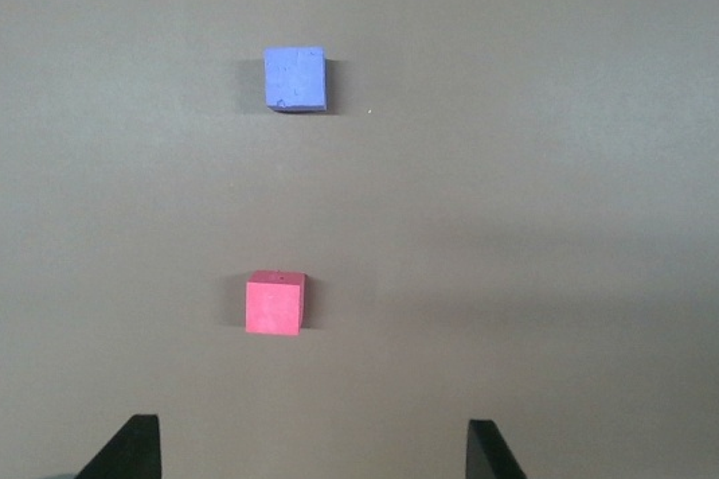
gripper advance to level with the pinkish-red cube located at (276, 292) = 42.0 cm
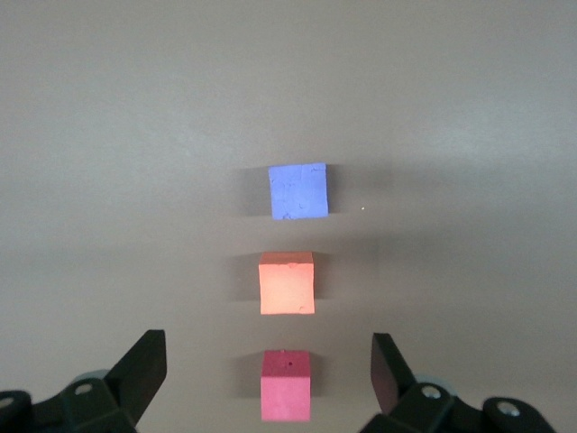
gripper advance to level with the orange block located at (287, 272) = 23.0 cm
